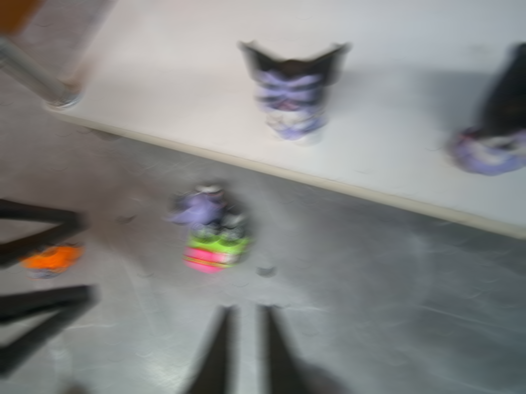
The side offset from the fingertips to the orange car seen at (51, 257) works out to twenty centimetres left.
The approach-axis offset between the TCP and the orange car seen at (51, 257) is eleven centimetres.
